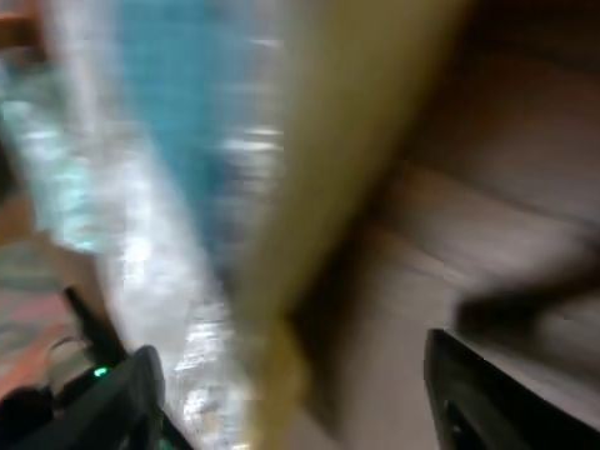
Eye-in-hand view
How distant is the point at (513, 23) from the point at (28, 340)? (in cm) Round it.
roughly 124 cm

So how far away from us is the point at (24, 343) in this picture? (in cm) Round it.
100 cm.

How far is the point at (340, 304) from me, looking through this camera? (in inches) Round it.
It's about 5 in away.

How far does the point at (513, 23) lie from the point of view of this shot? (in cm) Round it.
The depth is 6 cm.

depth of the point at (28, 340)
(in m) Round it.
1.00 m or so.

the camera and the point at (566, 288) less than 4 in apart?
Yes

